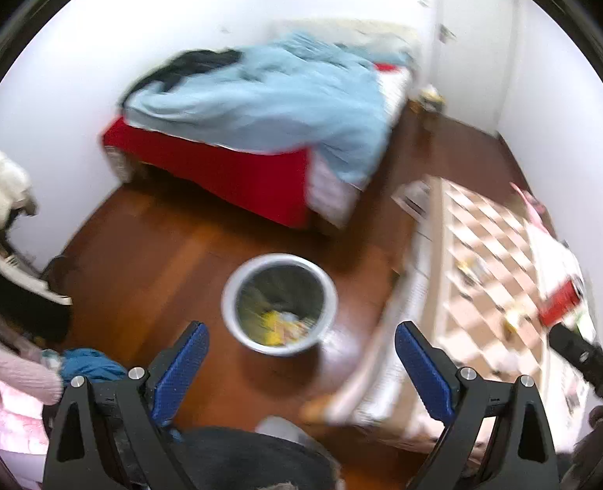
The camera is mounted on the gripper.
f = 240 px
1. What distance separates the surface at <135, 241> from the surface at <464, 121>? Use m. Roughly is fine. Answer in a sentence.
The surface at <135, 241> and the surface at <464, 121> are 3.07 metres apart.
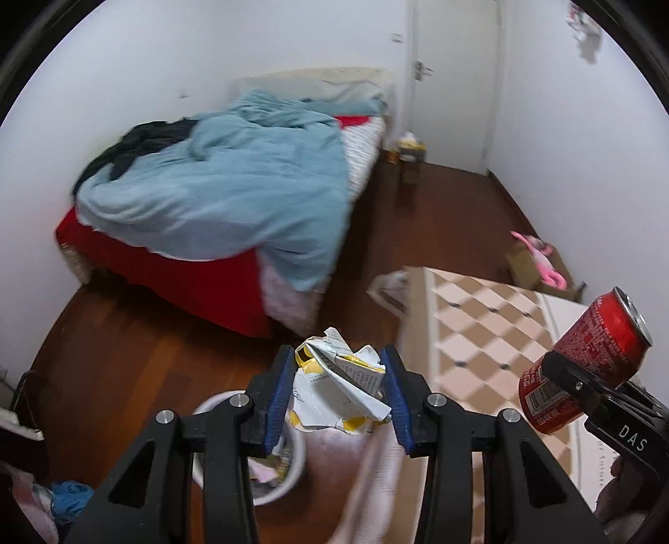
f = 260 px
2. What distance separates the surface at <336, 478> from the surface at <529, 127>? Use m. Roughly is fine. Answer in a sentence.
The surface at <336, 478> and the surface at <529, 127> are 2.32 metres apart.
